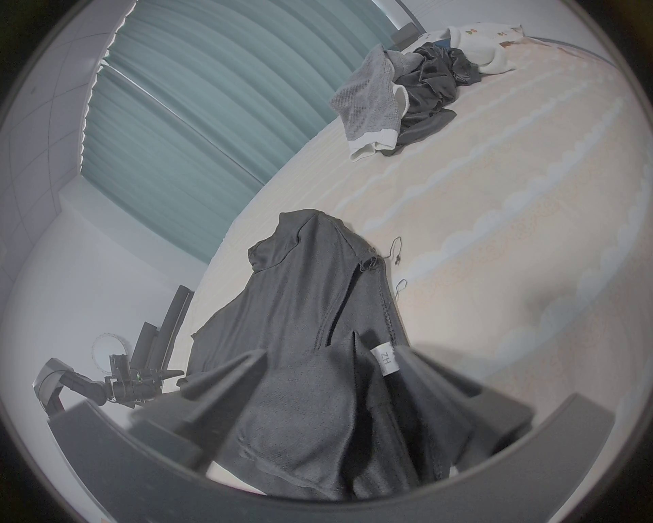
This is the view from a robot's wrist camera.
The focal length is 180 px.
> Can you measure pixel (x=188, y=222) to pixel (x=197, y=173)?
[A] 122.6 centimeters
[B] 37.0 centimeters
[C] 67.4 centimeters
[C]
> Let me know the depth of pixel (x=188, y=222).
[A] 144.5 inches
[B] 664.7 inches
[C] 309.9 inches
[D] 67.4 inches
[D]
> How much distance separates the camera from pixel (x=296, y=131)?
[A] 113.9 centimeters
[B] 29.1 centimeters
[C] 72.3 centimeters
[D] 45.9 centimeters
[A]
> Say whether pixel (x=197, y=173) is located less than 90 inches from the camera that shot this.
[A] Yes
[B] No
[A]
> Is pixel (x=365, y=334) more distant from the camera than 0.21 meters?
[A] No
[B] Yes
[A]
